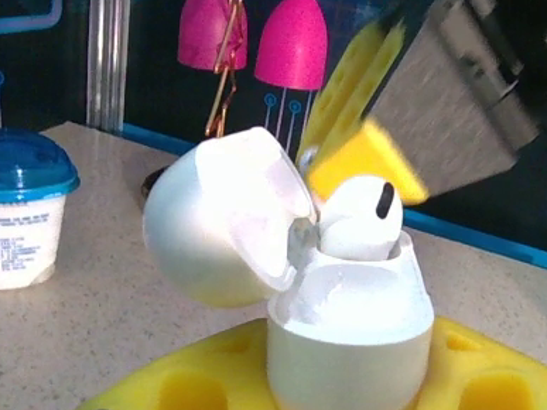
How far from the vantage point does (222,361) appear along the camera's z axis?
0.280 feet

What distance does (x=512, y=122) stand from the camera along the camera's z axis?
6.87 inches

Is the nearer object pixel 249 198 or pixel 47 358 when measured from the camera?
pixel 249 198

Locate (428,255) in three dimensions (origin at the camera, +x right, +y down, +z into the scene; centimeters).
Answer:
(17.7, 5.7, 62.0)

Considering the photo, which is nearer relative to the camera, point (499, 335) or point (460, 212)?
point (499, 335)

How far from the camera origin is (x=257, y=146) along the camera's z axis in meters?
0.098

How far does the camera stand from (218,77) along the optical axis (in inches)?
30.36

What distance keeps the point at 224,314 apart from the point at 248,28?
402 millimetres

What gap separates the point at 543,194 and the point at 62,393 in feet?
1.837

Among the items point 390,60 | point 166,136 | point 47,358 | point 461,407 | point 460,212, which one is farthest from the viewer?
point 166,136

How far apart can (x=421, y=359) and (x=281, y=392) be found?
0.063ft

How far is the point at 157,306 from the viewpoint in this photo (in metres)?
0.489

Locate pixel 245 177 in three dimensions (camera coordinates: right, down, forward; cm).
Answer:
(-0.4, -0.5, 9.2)

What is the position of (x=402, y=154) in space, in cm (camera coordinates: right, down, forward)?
(4.0, -1.5, 16.7)

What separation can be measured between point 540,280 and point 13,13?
2.256 feet

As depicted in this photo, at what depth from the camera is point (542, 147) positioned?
0.636 m

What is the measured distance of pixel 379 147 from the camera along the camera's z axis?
16.6cm

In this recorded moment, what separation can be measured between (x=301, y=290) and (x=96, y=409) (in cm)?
3.0

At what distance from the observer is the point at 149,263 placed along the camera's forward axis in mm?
540

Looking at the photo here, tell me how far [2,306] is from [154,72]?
1.430 feet

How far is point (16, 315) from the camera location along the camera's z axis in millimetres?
457

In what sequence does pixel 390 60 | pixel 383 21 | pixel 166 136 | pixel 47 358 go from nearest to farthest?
1. pixel 390 60
2. pixel 383 21
3. pixel 47 358
4. pixel 166 136
